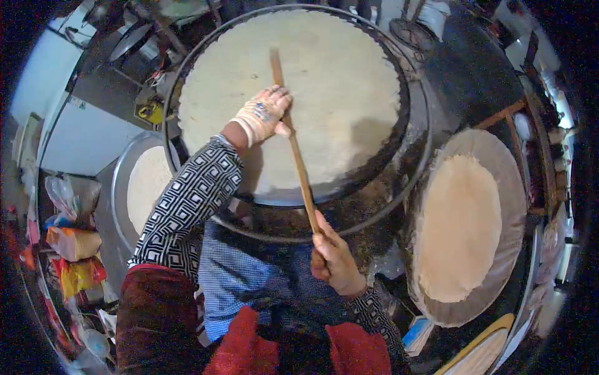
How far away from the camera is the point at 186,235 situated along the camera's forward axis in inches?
8.80

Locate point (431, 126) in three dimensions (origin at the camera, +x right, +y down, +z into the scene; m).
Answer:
(0.384, -0.165, 0.413)

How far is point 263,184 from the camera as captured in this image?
40.4 centimetres

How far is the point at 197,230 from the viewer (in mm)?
244

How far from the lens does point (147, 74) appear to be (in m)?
0.796

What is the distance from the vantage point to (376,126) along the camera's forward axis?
1.305 feet

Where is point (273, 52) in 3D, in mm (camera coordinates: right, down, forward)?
(-57, -373, 441)

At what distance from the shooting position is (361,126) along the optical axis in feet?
1.315

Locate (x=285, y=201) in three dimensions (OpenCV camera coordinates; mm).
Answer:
(-17, 33, 403)

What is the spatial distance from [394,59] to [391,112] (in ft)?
0.614

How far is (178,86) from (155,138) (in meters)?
0.383

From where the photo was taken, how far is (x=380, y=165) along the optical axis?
1.307 feet

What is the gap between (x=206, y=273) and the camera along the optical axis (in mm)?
428

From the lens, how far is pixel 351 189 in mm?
396
